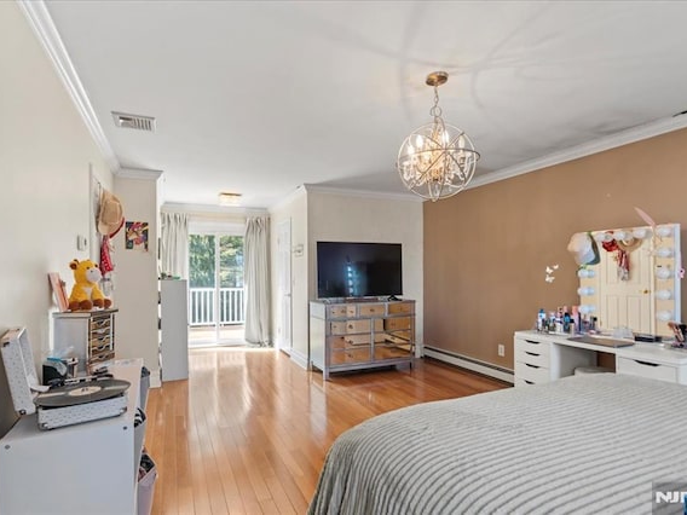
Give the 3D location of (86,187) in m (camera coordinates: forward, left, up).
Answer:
(2.66, 1.80, 0.49)

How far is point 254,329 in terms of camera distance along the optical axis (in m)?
6.42

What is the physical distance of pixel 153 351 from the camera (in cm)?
410

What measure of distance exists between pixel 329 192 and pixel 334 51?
10.4 ft

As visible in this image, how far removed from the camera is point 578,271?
342 cm

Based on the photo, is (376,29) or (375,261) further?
(375,261)

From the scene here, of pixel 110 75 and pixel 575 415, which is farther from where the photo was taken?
pixel 110 75

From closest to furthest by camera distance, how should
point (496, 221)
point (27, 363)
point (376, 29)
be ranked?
point (27, 363), point (376, 29), point (496, 221)

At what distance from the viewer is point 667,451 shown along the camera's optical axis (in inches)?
46.7

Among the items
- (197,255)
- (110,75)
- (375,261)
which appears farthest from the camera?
(197,255)

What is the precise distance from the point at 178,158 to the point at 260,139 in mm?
1067

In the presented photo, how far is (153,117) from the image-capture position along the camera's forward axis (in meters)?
2.69

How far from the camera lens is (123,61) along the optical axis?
6.50ft

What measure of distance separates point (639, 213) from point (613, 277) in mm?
550

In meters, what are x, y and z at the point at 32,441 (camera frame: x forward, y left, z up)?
(1.13, 0.93, -0.55)

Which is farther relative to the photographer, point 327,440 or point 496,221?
point 496,221

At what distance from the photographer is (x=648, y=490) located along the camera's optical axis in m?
0.97

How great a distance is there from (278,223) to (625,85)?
4742 mm

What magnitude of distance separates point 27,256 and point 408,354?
412cm

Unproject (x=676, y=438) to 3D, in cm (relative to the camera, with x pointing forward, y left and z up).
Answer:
(128, -111, -60)

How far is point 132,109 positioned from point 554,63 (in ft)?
8.53

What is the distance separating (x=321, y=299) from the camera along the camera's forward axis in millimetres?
4894

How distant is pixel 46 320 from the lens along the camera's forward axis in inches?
73.1
